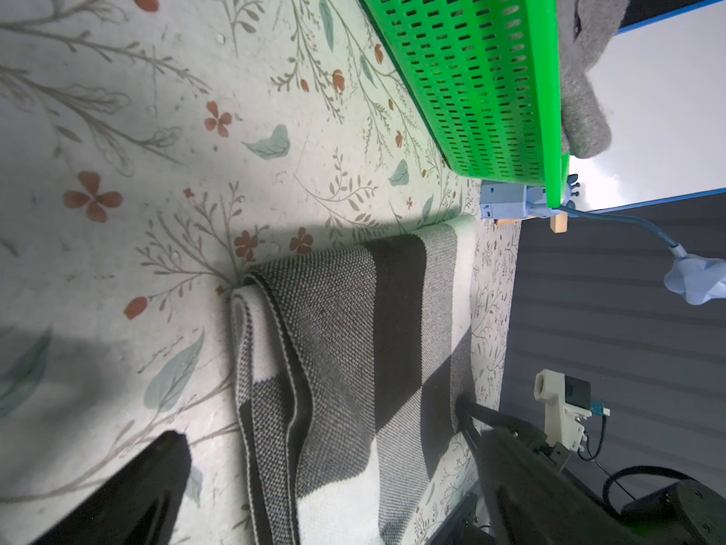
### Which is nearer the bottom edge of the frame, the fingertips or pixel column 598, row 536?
pixel column 598, row 536

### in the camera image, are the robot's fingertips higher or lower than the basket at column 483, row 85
lower

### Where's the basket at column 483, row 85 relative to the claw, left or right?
right

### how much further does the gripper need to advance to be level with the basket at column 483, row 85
164 millimeters

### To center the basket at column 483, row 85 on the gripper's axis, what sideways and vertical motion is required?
right: 99 millimeters, up: 100 millimeters

